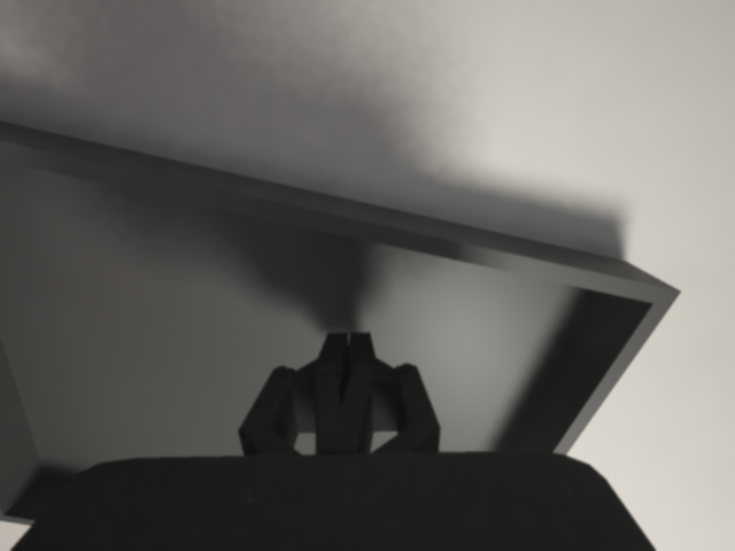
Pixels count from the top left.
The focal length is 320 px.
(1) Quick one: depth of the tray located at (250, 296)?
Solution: 5.7 inches
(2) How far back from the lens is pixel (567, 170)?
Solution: 4.8 inches
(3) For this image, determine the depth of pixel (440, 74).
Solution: 4.3 inches
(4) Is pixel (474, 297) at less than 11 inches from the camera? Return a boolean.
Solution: true
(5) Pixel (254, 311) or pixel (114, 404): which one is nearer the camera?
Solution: pixel (254, 311)
